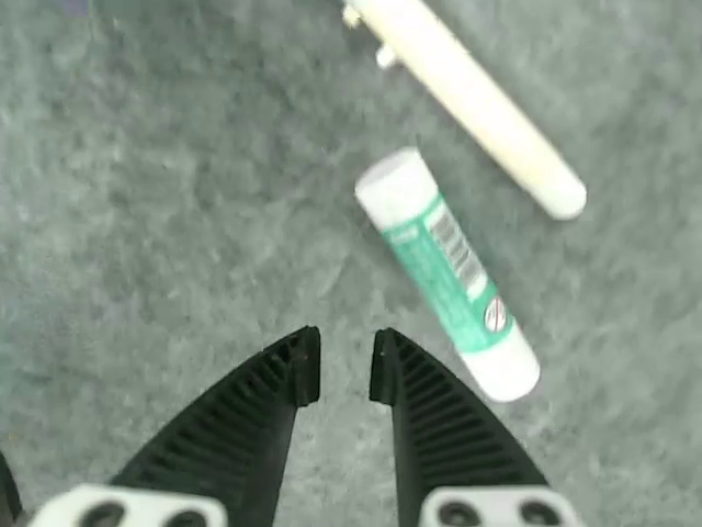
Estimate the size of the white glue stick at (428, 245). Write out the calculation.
Real size ≈ 8.4 cm
Edge pixels: (380, 161), (515, 398)
Size in the image = √((515 - 380)² + (398 - 161)²) = 273 px
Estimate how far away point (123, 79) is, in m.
0.134
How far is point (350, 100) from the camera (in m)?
0.136
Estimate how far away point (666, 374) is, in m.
0.171
